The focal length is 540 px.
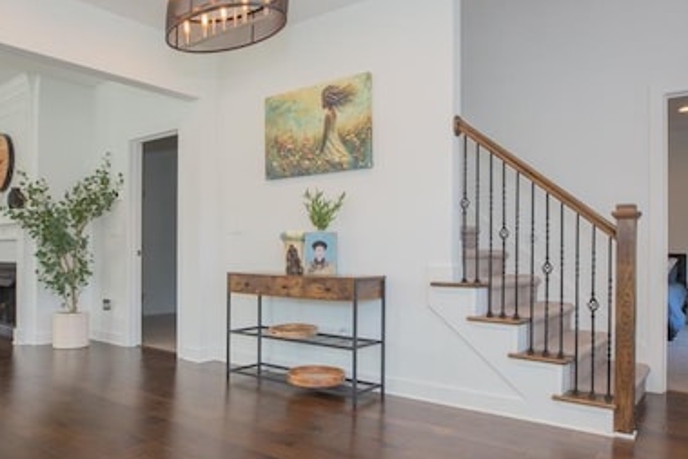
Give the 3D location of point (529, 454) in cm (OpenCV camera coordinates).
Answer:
(88, 108, 252)

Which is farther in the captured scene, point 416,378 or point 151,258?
point 151,258

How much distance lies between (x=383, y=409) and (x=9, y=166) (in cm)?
537

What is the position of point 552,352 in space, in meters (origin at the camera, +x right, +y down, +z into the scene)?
(1.24, 0.74, 3.17)

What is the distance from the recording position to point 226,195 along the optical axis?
4.71 m

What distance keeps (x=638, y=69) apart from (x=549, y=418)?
2525 mm

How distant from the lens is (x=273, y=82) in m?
4.41

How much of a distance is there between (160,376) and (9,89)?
4198 millimetres

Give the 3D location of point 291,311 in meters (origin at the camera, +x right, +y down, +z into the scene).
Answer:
(-0.43, 0.67, 4.30)

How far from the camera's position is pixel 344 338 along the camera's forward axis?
12.7 ft

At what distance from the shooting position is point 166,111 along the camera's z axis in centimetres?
523

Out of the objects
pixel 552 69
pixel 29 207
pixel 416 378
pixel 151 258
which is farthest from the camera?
pixel 151 258

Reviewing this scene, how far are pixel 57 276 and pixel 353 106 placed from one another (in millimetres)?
3638

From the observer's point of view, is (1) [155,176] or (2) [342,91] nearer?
(2) [342,91]

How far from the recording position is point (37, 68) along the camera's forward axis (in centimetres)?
548

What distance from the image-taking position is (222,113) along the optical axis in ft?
15.7

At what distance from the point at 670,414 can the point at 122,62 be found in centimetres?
448

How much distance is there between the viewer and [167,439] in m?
2.70

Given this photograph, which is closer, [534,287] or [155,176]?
[534,287]

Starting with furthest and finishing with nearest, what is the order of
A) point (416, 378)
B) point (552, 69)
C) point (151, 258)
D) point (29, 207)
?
point (151, 258), point (29, 207), point (552, 69), point (416, 378)

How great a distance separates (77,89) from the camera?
6.08 m

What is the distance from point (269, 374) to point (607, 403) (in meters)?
2.39

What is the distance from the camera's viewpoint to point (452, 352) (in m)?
3.40
